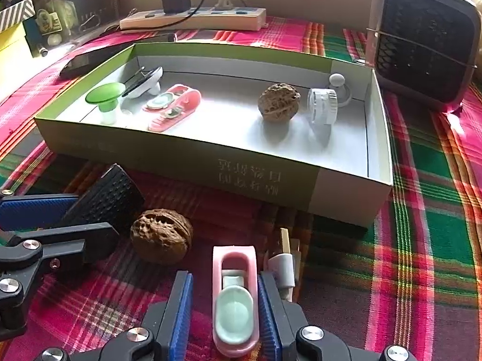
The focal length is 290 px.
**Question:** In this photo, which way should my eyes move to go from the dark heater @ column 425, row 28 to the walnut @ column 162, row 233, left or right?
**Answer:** left

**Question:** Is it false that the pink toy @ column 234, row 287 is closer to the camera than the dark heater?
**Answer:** no

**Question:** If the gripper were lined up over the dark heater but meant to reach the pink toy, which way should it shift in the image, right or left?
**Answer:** left

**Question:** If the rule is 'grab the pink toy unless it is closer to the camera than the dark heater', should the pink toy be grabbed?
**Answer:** no

